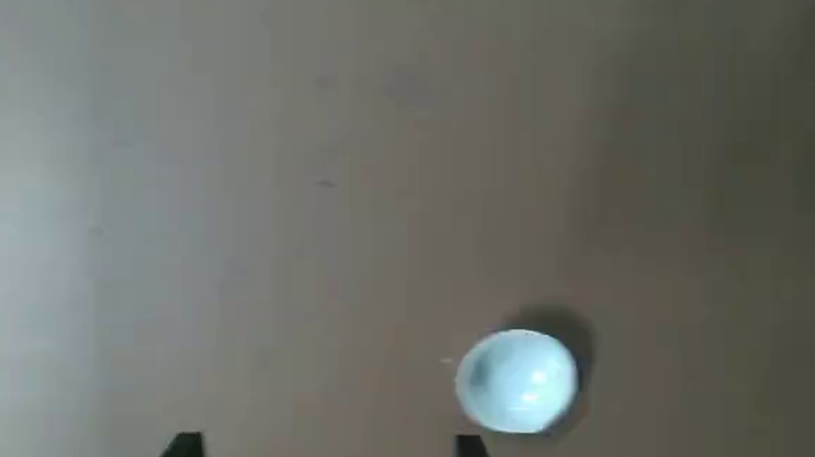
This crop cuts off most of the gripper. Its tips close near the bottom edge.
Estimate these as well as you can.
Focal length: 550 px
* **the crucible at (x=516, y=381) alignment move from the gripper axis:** Right 99 millimeters; down 38 millimeters
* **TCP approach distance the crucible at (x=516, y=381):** 168 millimeters
